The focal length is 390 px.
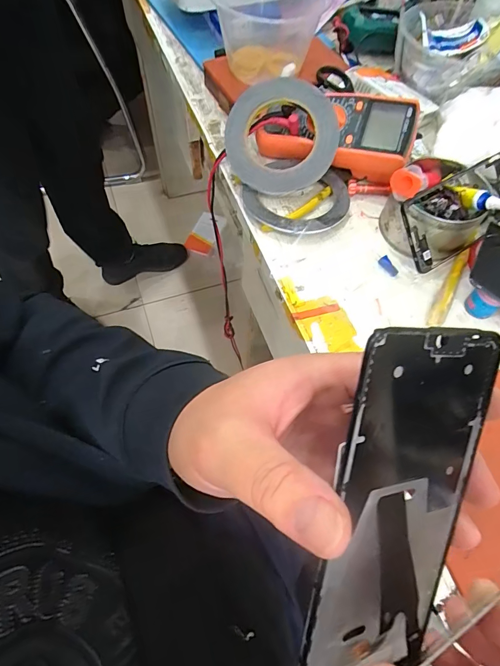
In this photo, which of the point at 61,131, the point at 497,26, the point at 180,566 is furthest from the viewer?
the point at 61,131

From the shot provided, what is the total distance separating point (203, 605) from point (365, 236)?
402 millimetres

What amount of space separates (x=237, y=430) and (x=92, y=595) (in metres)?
0.161

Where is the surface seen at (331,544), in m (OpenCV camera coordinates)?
(0.026, 0.067, 0.123)

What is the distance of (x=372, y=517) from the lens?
14.9 cm

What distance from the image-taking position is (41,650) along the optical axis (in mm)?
198

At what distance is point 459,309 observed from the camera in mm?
403

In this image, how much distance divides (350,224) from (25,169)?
0.798m

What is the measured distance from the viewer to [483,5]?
0.565m

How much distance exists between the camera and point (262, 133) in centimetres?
47.2

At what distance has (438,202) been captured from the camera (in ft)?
1.385

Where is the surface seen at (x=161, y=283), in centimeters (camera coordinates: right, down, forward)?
(-31.0, -17.4, 137.0)

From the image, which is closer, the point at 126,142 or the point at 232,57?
the point at 232,57

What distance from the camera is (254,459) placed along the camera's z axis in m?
0.148

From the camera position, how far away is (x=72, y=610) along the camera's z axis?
22.0cm

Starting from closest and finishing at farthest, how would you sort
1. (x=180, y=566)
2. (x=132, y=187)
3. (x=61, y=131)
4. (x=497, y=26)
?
1. (x=180, y=566)
2. (x=497, y=26)
3. (x=61, y=131)
4. (x=132, y=187)

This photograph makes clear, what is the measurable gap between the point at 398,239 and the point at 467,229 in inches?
2.55

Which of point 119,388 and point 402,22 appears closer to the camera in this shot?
point 119,388

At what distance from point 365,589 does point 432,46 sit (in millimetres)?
665

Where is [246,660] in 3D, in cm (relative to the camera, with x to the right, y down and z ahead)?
(-0.3, 27.5, 32.8)

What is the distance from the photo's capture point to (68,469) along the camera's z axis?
9.04 inches

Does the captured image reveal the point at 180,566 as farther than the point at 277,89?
No

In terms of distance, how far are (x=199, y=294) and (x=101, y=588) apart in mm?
1177
